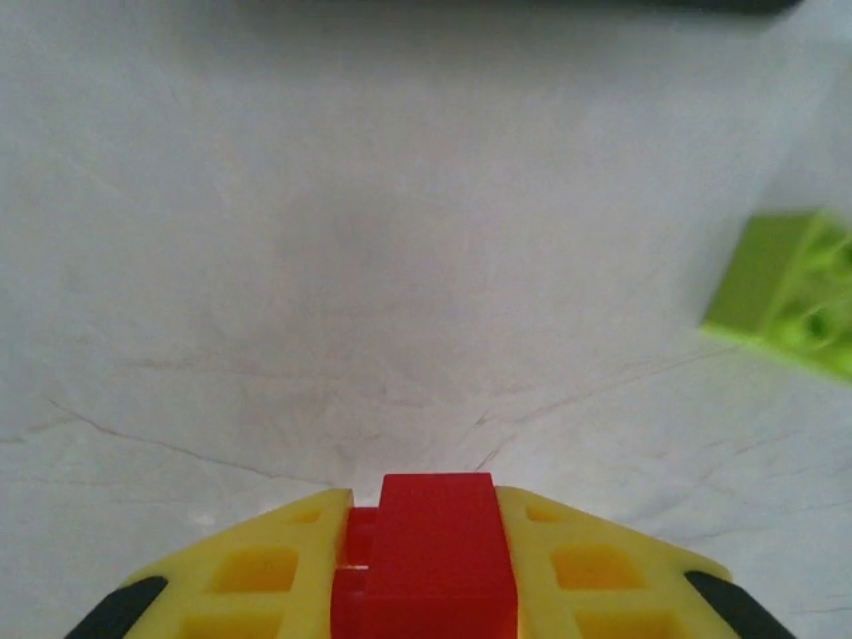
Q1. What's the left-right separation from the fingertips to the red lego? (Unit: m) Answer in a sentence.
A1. For the fingers to line up with the red lego, the hand should shift 0.002 metres to the right.

